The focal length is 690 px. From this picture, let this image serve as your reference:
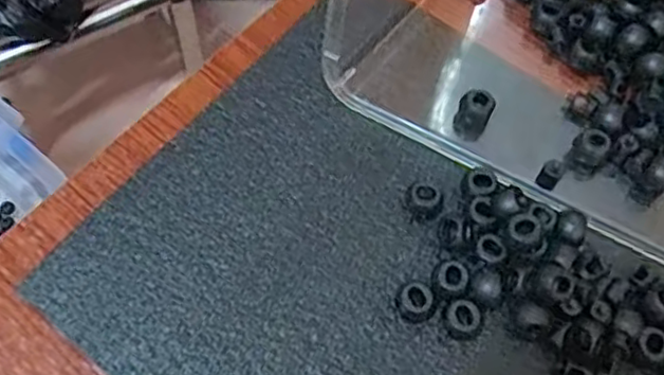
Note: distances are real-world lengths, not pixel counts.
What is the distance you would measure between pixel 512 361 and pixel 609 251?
7.3 cm

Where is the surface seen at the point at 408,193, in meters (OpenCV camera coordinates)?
(0.037, 0.003, 0.336)

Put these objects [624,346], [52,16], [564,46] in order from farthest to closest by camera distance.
[52,16] > [564,46] > [624,346]

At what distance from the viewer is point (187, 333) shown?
12.00 inches

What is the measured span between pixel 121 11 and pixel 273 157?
0.559 m

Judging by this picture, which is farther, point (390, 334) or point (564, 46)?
point (564, 46)

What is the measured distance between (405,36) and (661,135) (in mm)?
137

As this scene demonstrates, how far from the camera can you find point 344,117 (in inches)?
14.03

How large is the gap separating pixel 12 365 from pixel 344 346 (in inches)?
5.91

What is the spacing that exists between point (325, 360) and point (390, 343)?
30mm

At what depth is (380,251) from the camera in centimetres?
32.6

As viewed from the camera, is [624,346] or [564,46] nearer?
[624,346]

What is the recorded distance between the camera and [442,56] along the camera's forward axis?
1.252ft

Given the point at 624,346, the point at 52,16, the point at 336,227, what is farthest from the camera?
the point at 52,16

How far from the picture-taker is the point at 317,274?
12.60 inches

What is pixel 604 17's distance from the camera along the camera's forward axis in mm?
372

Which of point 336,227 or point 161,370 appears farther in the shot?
point 336,227

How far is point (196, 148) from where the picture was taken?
1.137ft

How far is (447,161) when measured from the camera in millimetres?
341

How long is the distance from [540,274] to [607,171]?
77 mm

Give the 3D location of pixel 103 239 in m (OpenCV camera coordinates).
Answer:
(-0.106, 0.024, 0.321)

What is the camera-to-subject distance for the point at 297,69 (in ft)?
1.210

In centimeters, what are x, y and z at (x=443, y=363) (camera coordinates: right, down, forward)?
(4.9, 7.7, 30.4)
